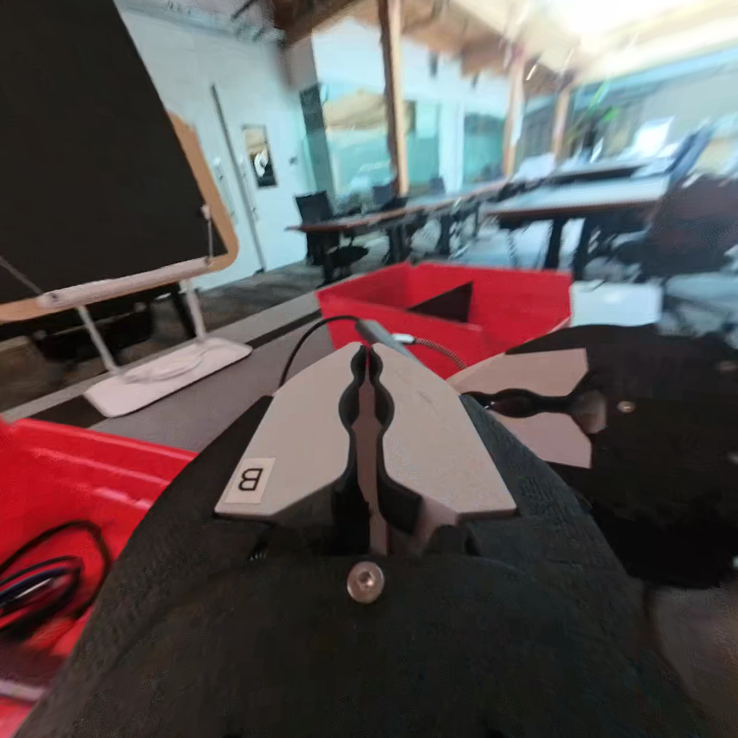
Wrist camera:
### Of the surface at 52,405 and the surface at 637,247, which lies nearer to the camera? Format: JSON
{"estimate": "surface at 52,405"}

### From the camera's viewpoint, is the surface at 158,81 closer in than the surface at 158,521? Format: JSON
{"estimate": false}

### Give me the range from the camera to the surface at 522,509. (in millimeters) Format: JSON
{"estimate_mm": 66}

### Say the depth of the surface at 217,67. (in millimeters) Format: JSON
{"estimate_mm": 4038}

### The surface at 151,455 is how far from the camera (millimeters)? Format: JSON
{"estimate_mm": 192}

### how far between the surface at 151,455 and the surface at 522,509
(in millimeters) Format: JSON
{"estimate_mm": 211}

